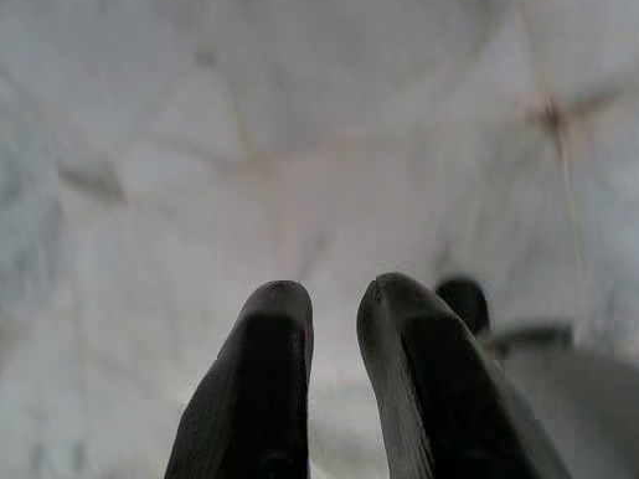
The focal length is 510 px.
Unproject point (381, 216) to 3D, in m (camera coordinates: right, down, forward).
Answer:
(0.079, -0.029, 0.655)

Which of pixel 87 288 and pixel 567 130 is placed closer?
pixel 567 130

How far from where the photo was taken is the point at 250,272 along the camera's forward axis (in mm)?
682

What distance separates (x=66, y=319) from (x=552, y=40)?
0.772 m

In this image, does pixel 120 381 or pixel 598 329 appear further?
pixel 120 381

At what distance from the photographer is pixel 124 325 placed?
717 millimetres

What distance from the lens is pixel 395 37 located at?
2.169 ft

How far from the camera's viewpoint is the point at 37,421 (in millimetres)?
762

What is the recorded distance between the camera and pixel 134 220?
2.367 feet

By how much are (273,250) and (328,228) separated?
3.11 inches

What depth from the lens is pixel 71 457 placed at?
74.4 centimetres

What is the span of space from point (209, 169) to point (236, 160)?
0.135 ft

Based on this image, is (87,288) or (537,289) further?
(87,288)

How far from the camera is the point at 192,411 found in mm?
65

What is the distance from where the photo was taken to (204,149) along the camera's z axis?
2.300 feet

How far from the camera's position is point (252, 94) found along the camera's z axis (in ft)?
2.261

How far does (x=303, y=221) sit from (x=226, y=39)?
0.275 m

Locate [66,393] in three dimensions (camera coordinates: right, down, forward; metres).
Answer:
(-0.388, 0.236, 0.747)

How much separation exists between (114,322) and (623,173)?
700mm

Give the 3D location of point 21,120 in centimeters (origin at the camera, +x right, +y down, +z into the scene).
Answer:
(-48.5, -19.3, 80.6)

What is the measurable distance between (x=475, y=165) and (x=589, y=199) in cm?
14.0
